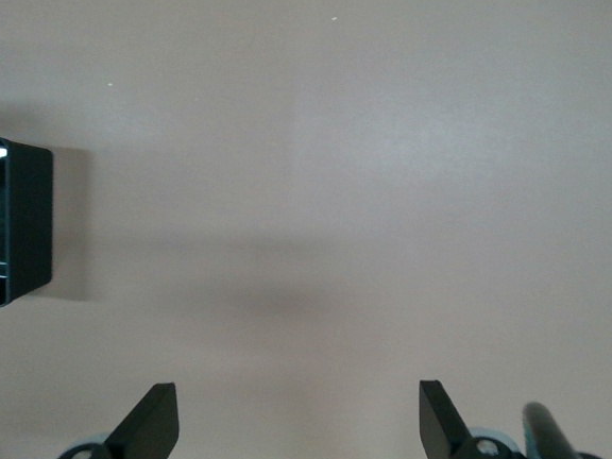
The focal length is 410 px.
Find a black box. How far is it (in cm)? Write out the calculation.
Pixel: (17, 170)
Edge pixels: (18, 143), (18, 296)
Apparent size = 296 − 143 = 153 px
True size ≈ 22.4 cm
Depth = focal length × true size ÷ apparent size = 410 × 22.4 ÷ 153 = 60.0 cm
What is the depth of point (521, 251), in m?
0.635
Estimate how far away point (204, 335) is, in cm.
68.9
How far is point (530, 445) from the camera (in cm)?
12.3
